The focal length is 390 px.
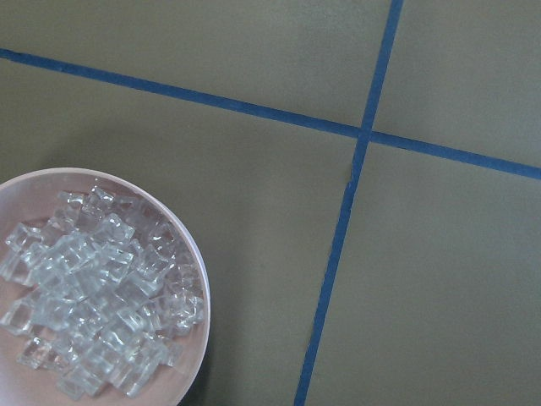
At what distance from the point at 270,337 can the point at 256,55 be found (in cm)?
26.2

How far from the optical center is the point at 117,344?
1.031 ft

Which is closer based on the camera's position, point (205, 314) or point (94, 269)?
point (205, 314)

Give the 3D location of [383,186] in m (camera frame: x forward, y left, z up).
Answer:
(0.356, -0.102, 0.014)

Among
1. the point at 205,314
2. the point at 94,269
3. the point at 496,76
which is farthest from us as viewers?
the point at 496,76

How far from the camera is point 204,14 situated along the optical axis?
35.8cm

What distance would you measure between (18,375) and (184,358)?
14.2 cm

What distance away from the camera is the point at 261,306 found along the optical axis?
36.5 centimetres

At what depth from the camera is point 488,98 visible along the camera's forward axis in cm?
34.9

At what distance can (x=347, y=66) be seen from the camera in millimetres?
354

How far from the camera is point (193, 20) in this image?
1.178 feet

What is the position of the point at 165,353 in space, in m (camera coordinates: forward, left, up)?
(0.318, 0.086, -0.123)

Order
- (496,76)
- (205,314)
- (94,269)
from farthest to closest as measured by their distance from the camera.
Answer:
1. (496,76)
2. (94,269)
3. (205,314)

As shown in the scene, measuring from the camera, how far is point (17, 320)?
329mm

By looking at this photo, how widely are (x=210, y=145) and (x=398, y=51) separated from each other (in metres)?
0.19

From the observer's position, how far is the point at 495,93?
0.35 meters

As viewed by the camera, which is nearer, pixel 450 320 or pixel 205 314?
pixel 205 314

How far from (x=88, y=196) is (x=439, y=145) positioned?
1.009 ft

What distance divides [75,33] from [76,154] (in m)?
0.11

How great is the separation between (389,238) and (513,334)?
0.14m

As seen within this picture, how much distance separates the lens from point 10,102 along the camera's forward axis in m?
0.37

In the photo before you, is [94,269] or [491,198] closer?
[94,269]

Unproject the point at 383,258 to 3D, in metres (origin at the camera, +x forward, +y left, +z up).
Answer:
(0.359, -0.103, -0.052)
